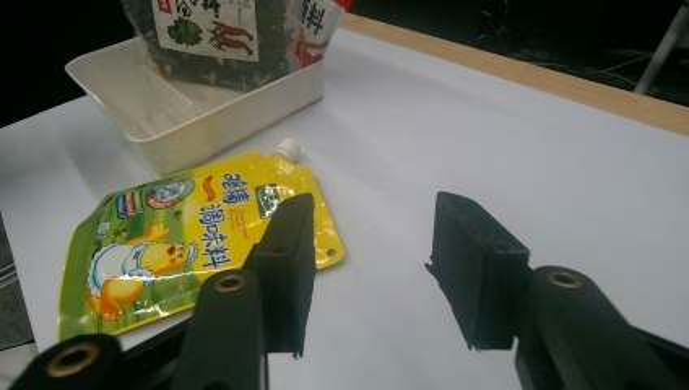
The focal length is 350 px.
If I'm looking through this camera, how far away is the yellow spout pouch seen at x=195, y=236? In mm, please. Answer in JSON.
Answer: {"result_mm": 267}
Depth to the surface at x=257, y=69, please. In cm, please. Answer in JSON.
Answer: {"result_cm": 36.8}
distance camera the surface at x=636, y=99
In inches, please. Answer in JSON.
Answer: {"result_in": 15.6}
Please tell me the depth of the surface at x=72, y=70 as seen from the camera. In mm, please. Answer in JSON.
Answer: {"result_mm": 342}
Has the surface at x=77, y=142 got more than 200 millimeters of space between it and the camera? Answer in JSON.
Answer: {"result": true}
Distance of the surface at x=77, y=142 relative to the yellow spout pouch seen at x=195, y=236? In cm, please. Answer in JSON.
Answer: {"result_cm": 25.8}
